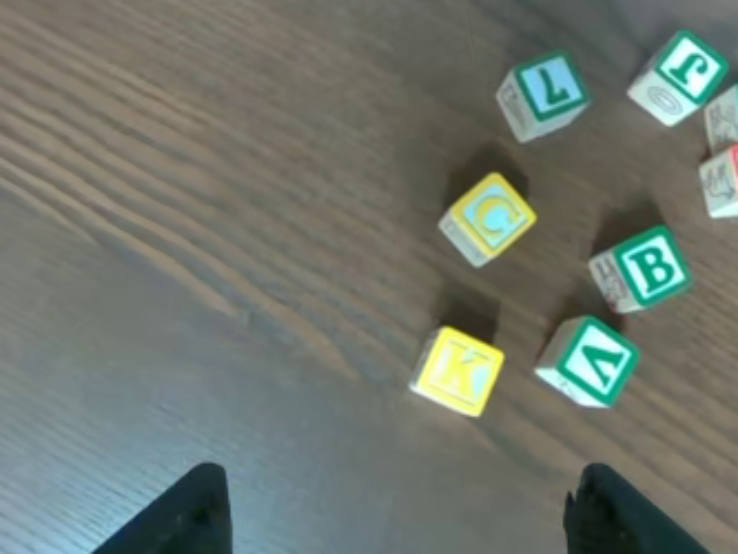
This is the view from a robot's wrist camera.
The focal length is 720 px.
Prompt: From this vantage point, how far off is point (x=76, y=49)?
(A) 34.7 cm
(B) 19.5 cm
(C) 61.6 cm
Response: A

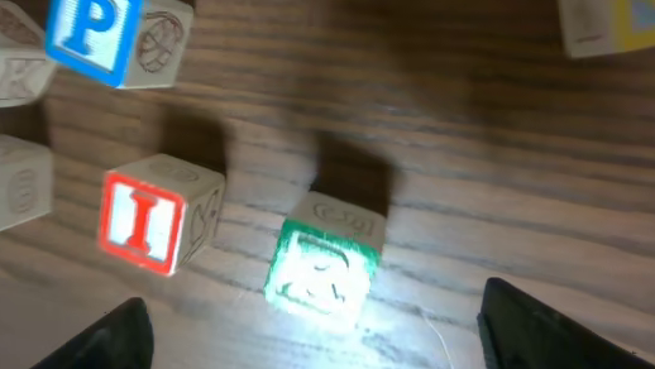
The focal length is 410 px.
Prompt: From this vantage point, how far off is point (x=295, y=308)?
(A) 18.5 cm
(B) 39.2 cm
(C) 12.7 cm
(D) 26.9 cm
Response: C

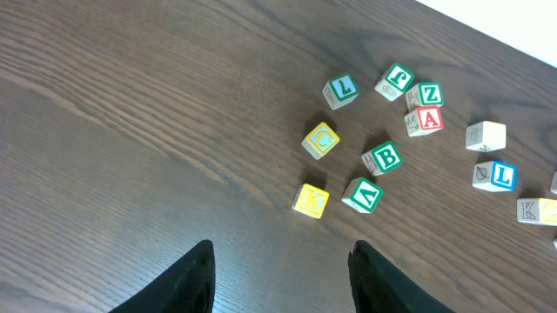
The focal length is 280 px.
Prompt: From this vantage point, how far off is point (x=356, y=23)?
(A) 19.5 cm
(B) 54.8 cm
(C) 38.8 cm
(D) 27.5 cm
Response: C

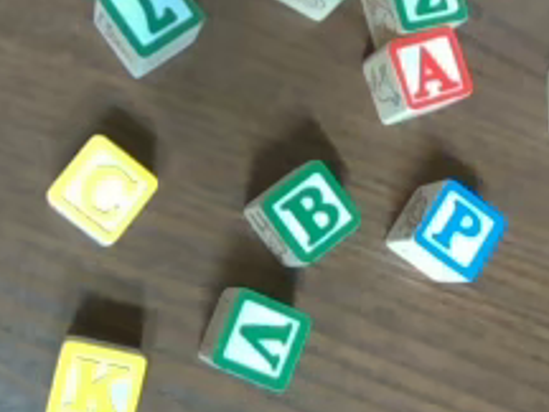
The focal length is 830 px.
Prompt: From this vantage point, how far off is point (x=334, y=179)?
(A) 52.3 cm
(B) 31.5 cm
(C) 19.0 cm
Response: B

